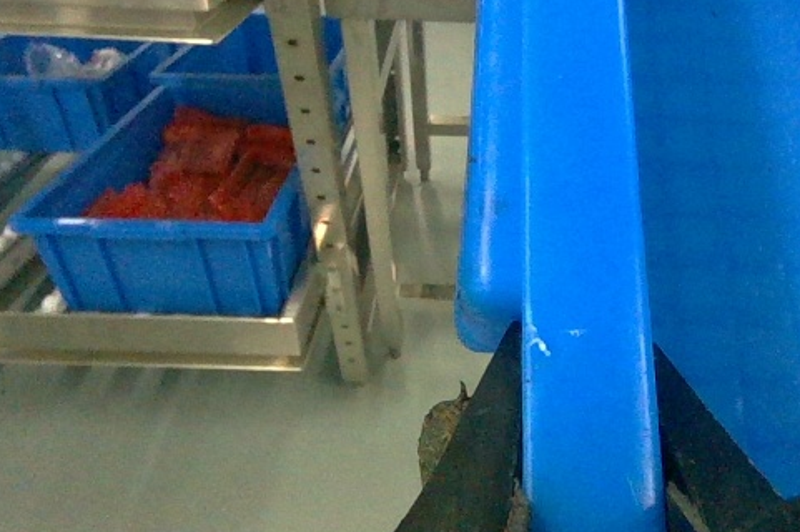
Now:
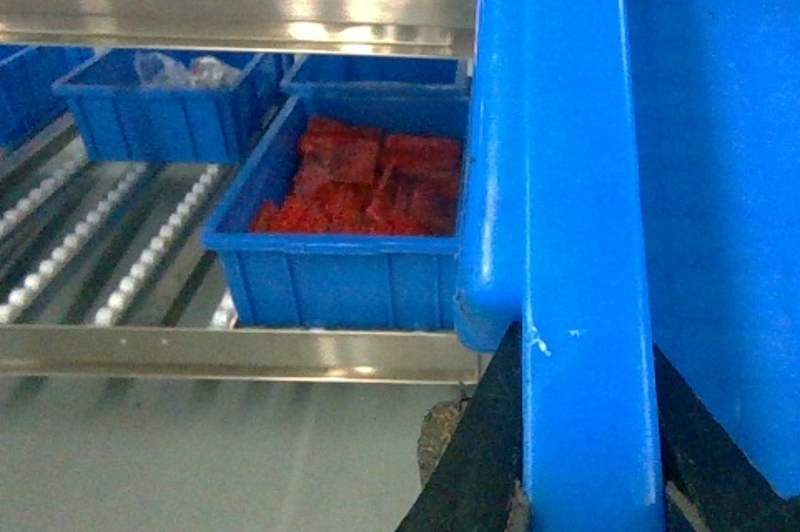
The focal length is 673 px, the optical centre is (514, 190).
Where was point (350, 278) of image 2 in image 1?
[164, 264]
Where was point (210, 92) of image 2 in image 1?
[84, 82]
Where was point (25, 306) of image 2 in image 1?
out of view
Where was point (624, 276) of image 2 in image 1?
moved
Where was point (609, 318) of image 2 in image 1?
moved
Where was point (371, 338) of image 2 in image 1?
[190, 325]
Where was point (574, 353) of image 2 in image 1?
moved
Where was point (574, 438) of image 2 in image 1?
moved
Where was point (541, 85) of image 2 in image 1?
moved
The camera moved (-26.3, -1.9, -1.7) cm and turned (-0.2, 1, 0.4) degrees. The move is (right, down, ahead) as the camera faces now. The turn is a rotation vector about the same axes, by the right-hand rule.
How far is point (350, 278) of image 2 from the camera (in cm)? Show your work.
In image 1: (164, 264)
Lens distortion: small
Corrected for the turn = (164, 264) rotated by (0.2, -1, -0.4) degrees = (150, 265)
Shift in x = 150 - 350 = -200 px
Pixels from centre = 150 - 514 = -364 px
Depth = (focal length * move right - pixels from centre * move ahead) / shift = (673 * (-26.3) - (-364) * (-1.7)) / (-200) = (-17699.9 - 618.8) / (-200) = -18318.7 / (-200) = 91.6 cm
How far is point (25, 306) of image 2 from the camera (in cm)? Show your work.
In image 1: out of view, so can't triangulate
Estimated depth ≈ 97.8 cm
